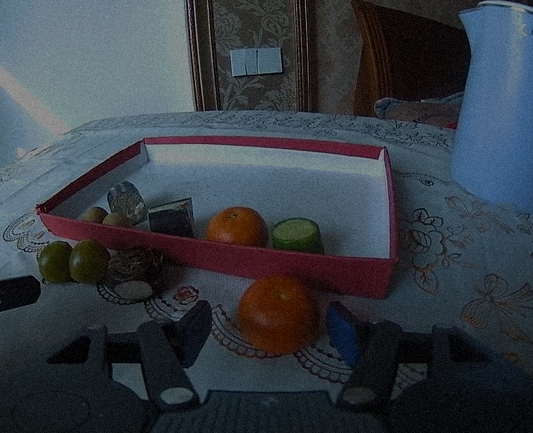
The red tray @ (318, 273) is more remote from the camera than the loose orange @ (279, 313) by 3.6 cm.
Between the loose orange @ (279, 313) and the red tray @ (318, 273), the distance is 4.5 cm.
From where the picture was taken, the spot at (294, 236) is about 19.5 cm away.
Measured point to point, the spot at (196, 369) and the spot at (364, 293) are 10.9 cm apart.
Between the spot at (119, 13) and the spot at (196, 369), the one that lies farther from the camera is the spot at (119, 13).
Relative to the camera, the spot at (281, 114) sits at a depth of 59.7 cm.
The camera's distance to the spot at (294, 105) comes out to 105.1 cm.
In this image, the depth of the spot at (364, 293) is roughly 18.2 cm.
